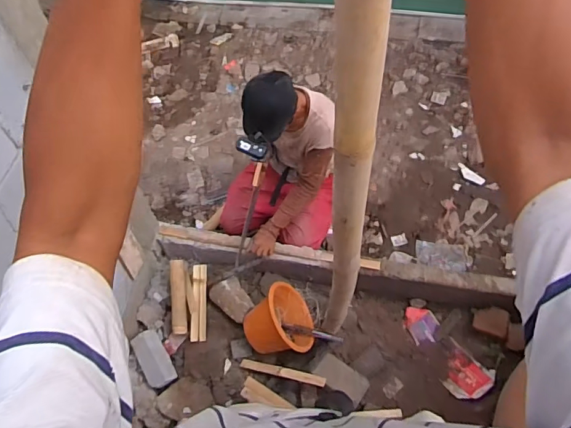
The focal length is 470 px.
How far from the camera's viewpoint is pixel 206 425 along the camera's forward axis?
0.446 metres

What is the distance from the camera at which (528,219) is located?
0.947 feet

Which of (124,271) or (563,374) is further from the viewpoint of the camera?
(124,271)

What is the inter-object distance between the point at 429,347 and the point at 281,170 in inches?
35.01

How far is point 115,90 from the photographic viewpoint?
308 millimetres

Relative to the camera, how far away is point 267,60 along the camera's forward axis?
2.810m

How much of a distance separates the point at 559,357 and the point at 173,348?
5.294ft

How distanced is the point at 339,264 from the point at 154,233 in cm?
99.4

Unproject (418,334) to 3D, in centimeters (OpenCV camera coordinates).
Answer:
(48.5, 44.3, 171.3)

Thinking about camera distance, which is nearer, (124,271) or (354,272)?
(354,272)

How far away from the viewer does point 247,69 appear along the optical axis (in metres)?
2.778

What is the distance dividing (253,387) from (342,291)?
569 millimetres

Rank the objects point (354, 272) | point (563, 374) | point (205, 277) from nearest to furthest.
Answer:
point (563, 374) → point (354, 272) → point (205, 277)

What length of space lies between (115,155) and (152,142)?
2278mm

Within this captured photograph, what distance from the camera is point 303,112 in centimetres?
159.1

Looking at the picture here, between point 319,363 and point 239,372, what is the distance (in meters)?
0.294

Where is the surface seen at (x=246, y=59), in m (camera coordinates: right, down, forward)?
(-0.238, -0.934, 2.818)

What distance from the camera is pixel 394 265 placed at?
1.714 meters

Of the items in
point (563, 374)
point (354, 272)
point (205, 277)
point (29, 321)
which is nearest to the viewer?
point (563, 374)

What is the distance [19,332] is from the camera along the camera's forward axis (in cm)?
28.0

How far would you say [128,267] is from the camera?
1633mm

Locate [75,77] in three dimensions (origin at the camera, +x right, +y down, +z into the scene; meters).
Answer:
(-0.135, -0.087, 0.296)
